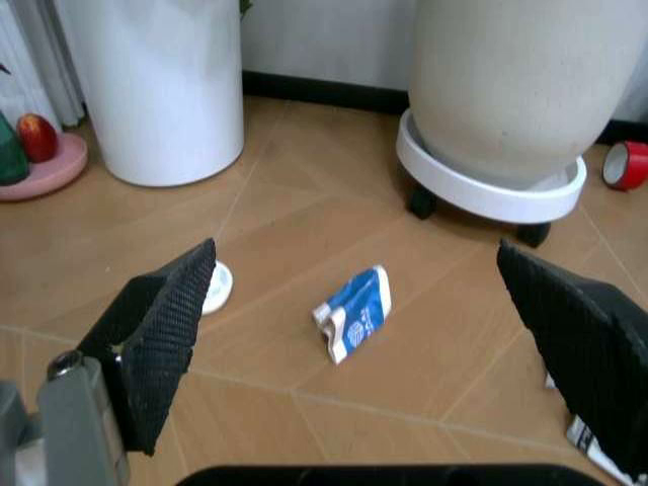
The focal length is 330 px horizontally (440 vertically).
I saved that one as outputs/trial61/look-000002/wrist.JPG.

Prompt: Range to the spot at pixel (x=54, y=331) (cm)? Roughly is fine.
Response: approximately 48 cm

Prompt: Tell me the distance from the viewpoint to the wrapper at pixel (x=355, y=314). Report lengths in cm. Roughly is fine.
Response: approximately 48 cm

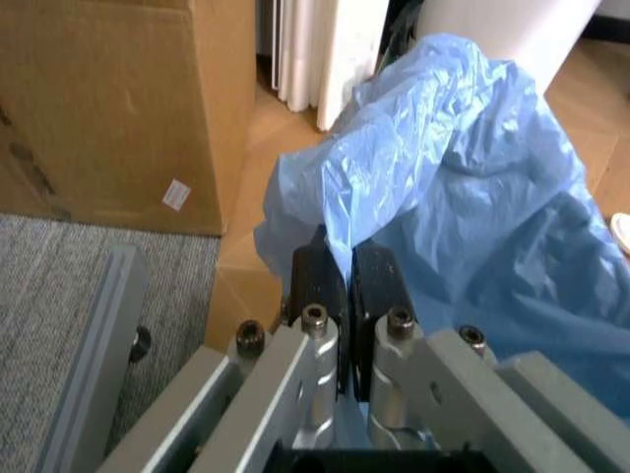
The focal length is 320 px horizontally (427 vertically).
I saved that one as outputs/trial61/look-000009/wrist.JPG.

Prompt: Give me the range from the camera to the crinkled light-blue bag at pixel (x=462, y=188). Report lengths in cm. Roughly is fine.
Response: approximately 22 cm

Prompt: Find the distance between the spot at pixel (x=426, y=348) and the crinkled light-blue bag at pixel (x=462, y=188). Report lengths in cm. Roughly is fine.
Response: approximately 16 cm

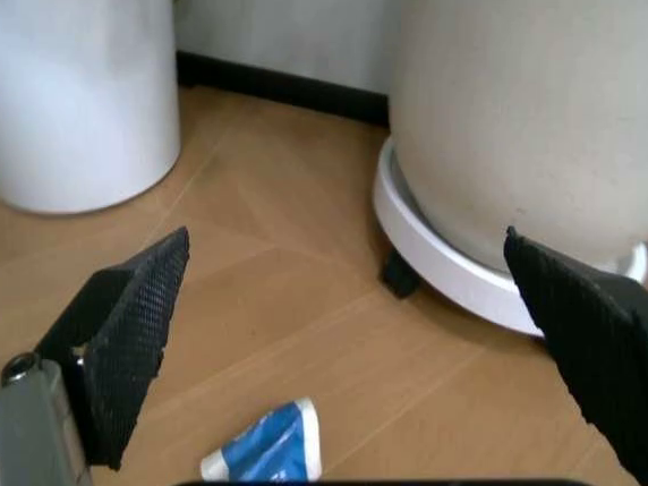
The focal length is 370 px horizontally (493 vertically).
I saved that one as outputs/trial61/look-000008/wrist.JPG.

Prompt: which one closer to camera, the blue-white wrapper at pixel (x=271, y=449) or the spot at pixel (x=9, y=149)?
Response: the blue-white wrapper at pixel (x=271, y=449)

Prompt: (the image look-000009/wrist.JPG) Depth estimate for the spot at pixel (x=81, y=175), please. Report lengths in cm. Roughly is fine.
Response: approximately 46 cm

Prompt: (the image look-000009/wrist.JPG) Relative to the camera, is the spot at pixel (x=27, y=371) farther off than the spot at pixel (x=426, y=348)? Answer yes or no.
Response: yes

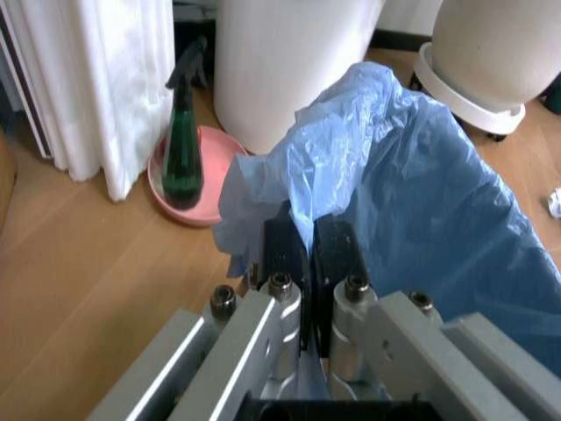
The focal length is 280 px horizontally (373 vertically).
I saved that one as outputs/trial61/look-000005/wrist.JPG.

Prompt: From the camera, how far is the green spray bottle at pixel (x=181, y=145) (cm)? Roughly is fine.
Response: approximately 48 cm

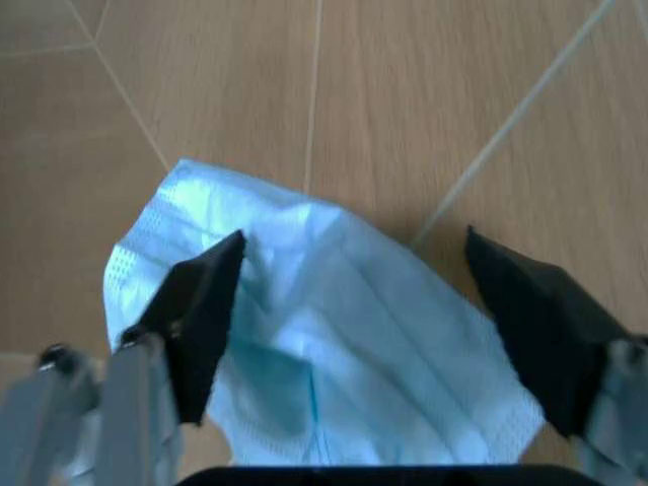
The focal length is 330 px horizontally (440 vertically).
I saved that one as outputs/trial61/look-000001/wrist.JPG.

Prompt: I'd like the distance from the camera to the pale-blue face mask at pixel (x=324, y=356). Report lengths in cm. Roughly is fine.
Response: approximately 12 cm

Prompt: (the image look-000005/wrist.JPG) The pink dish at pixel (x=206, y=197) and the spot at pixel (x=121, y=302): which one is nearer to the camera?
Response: the spot at pixel (x=121, y=302)

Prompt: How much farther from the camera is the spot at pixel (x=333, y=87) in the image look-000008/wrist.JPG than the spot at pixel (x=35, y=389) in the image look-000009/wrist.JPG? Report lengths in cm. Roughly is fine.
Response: 52 cm

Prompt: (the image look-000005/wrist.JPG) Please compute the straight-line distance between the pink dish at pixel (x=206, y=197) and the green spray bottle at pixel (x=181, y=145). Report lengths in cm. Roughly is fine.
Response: approximately 12 cm

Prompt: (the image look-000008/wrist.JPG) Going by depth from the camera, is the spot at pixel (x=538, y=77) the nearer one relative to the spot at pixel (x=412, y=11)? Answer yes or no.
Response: yes

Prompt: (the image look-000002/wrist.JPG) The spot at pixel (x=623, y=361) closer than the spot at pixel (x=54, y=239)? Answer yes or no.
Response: yes

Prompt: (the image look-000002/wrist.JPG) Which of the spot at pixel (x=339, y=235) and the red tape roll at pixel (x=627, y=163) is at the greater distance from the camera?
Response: the red tape roll at pixel (x=627, y=163)

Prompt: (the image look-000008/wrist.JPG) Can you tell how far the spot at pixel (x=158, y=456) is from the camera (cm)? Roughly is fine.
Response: approximately 38 cm

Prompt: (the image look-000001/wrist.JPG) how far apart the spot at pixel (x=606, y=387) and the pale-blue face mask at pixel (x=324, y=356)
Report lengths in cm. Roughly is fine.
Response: approximately 8 cm

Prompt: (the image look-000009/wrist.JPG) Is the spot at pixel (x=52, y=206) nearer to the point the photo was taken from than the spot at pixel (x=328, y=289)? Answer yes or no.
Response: no

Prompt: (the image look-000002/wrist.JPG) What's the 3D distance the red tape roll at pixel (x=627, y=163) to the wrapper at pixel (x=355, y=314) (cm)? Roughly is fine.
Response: approximately 80 cm

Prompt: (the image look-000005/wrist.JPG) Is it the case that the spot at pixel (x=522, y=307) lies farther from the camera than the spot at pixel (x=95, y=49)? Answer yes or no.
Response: no

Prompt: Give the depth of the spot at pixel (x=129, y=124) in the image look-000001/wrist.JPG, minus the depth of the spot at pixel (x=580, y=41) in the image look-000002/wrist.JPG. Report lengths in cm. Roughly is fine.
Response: -29 cm

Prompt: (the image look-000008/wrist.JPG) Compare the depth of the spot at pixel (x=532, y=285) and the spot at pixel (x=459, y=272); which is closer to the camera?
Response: the spot at pixel (x=532, y=285)

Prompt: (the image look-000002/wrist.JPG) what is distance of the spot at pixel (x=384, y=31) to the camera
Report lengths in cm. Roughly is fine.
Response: approximately 100 cm

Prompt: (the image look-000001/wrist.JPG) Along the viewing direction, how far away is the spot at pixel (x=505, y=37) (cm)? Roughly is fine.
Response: approximately 15 cm

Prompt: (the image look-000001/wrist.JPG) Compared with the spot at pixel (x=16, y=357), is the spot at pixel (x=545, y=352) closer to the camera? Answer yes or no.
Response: yes

